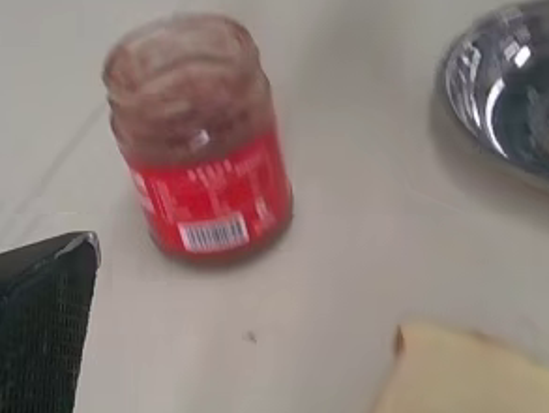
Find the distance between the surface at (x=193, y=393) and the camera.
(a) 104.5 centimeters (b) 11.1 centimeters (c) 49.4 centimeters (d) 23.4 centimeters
(d) 23.4 centimeters
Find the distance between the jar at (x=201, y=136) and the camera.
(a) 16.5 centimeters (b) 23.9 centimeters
(b) 23.9 centimeters
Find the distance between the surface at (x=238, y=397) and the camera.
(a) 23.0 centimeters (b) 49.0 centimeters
(a) 23.0 centimeters
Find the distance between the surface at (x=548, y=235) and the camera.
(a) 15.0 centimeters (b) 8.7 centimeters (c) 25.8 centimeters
(c) 25.8 centimeters
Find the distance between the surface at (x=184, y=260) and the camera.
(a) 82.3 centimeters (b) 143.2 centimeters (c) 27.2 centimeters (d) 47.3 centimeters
(c) 27.2 centimeters
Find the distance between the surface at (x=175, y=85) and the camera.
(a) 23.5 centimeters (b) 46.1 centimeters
(a) 23.5 centimeters
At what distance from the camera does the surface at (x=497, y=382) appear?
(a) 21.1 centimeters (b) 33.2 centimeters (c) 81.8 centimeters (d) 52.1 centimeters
(a) 21.1 centimeters
